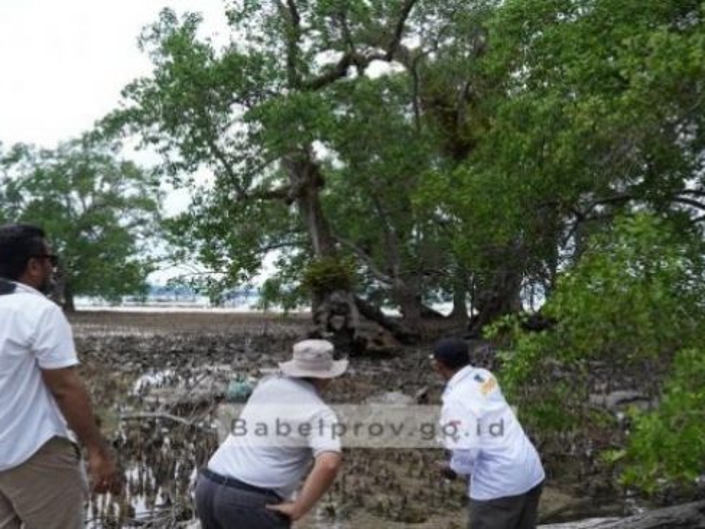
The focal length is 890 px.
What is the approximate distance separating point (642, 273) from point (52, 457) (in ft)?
15.5

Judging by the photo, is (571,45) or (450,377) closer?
(450,377)

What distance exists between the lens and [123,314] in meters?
48.7

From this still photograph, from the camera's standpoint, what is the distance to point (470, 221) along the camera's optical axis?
14.0 metres

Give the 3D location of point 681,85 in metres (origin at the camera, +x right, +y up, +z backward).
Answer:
(3.16, 1.72, -8.47)

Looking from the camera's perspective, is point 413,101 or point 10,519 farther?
point 413,101

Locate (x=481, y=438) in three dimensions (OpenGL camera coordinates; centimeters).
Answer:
(60, -80, -408)

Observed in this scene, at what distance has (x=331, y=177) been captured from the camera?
24.1 metres

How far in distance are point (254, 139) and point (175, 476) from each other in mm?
12891

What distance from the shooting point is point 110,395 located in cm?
1313

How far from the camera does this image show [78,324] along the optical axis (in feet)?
117

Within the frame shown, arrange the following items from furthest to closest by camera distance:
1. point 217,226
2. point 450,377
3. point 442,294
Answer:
1. point 442,294
2. point 217,226
3. point 450,377

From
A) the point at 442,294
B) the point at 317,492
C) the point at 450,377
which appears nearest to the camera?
the point at 317,492

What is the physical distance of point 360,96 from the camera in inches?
803

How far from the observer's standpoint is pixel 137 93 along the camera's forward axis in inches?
791

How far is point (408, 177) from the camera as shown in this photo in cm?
2103

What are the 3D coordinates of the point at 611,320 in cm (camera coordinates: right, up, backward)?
(199, -43, -675)

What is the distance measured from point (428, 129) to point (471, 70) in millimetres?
1824

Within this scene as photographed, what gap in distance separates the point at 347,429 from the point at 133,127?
1256 centimetres

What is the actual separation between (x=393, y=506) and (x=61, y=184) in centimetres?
3786

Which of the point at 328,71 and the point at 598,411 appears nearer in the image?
the point at 598,411

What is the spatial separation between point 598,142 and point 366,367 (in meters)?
9.02

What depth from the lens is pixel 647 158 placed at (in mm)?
12259
